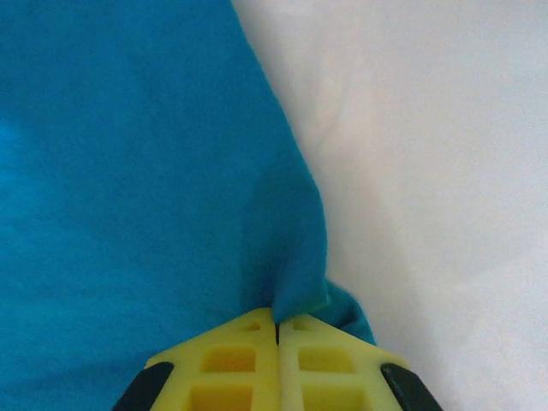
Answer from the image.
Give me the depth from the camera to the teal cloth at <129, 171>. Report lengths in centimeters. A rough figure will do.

9cm

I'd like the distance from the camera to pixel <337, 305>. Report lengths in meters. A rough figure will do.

0.09m

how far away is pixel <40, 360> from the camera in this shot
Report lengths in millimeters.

102mm

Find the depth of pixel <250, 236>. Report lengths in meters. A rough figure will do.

0.09m

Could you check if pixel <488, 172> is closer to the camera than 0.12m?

Yes

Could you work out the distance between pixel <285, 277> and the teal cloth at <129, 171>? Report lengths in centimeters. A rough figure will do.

5cm

